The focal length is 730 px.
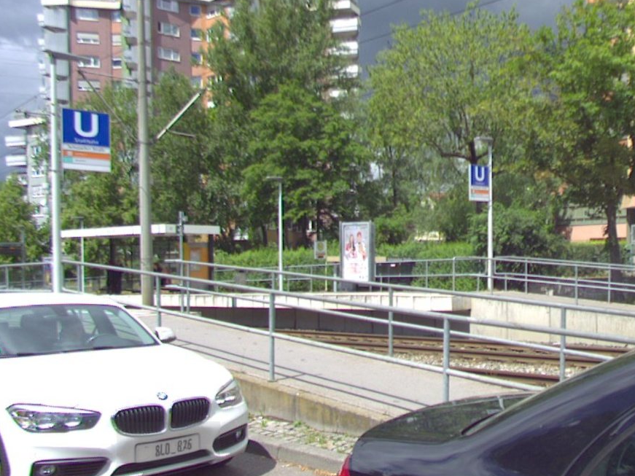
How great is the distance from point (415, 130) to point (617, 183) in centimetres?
1592

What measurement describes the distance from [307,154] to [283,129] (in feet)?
7.61

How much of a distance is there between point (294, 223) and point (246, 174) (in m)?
4.67

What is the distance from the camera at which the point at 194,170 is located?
5541 centimetres

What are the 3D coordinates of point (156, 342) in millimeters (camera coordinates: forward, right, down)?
(6598, -1360, 894)

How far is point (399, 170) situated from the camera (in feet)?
212

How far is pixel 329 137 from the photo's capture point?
51892 mm

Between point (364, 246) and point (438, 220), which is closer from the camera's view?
point (364, 246)

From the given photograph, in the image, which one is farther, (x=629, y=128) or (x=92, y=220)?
(x=92, y=220)

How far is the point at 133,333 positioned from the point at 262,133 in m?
49.2

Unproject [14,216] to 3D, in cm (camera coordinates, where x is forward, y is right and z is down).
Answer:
(7621, -2860, -185)

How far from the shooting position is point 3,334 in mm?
7718

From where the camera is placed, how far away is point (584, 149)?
24.6 meters

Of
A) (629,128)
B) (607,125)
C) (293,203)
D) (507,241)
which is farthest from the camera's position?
(293,203)

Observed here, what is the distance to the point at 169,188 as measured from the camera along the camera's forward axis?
5633cm

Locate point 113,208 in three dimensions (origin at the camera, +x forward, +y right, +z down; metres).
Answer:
(59.68, -15.32, -2.08)

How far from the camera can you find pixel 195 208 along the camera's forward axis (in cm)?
5994

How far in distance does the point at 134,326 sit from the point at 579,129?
1995 centimetres

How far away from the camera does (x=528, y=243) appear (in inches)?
1153

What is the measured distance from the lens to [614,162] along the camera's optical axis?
84.3ft

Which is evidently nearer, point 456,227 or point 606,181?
point 606,181

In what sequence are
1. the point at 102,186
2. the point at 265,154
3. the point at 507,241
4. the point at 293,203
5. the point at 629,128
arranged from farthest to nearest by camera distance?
the point at 102,186, the point at 265,154, the point at 293,203, the point at 507,241, the point at 629,128

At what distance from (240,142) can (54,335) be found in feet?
197
